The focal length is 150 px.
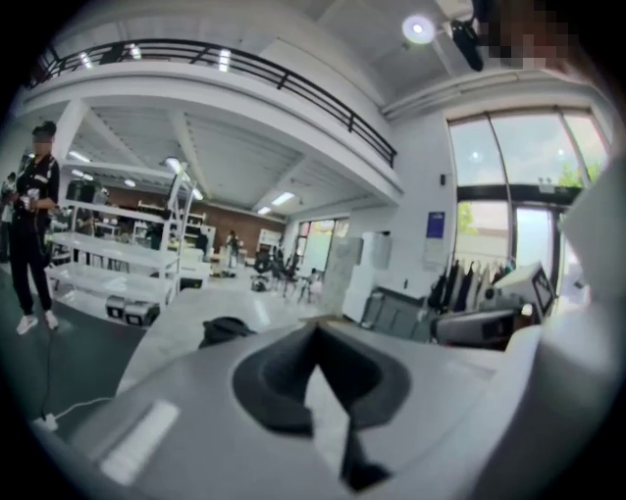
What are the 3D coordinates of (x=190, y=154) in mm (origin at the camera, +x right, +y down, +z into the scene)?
(-2362, -1856, 2087)

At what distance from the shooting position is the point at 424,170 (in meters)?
2.232

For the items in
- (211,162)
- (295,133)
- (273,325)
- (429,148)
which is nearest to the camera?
(273,325)

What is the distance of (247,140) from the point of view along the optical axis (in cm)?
189.9

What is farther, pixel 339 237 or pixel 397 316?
pixel 339 237

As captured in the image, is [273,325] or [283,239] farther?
[283,239]

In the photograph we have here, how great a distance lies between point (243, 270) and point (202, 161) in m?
4.051

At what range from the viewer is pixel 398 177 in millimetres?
2389

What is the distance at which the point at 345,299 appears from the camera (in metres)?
2.777

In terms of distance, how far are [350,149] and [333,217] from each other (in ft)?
8.432

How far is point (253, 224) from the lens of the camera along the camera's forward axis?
5.459 meters

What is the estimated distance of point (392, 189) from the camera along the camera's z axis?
2448mm

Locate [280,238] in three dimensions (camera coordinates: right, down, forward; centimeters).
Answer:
(-119.1, -41.0, 527.7)

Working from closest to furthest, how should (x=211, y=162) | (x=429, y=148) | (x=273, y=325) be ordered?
(x=273, y=325) → (x=429, y=148) → (x=211, y=162)

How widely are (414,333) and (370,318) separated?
778 millimetres

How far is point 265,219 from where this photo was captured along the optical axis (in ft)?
18.096

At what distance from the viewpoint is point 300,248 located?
5330 mm

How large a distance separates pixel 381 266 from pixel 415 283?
26.80 inches

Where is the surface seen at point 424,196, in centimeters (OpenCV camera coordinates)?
(201.7, -97.6, 222.8)

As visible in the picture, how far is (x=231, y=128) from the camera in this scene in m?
1.622

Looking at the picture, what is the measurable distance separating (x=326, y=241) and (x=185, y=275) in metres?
3.826

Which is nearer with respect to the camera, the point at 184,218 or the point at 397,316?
the point at 184,218

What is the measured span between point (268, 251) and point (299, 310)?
2505 millimetres
